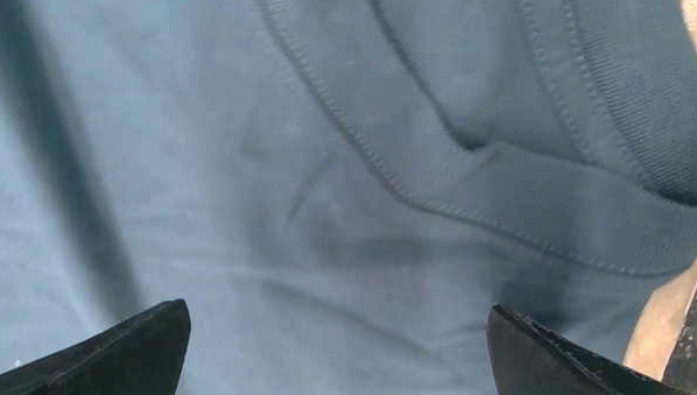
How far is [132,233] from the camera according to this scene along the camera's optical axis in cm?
18.3

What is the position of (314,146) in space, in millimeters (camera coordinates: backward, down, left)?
(-146, -15, 10)

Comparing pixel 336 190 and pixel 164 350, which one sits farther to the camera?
pixel 336 190

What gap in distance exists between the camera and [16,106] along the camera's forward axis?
16.9 centimetres

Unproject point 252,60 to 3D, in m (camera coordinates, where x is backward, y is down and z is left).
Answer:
(-0.139, -0.037, 0.026)

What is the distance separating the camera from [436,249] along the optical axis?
15.0cm

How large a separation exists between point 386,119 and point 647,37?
0.06m

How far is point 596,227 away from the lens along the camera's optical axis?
0.14 metres

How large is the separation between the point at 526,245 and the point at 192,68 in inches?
4.24

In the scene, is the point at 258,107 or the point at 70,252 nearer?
the point at 258,107

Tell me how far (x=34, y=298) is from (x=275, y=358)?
0.359 ft

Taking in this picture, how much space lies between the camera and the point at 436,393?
0.18m

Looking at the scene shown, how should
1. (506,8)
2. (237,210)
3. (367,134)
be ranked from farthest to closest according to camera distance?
(237,210)
(367,134)
(506,8)

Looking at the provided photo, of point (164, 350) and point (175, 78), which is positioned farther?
point (175, 78)

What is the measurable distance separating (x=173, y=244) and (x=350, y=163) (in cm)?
7.7

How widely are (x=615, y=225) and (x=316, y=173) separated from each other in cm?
8.5

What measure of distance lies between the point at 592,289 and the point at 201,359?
5.94 inches

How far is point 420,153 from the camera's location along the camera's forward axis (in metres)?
0.14

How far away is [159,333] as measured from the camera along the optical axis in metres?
0.12

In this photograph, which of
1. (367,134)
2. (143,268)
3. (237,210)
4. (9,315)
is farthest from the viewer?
(9,315)

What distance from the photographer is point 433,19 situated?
0.12 metres

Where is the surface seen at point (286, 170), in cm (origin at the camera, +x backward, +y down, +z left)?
(-15.3, -0.8, 1.9)

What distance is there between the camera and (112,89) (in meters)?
0.16
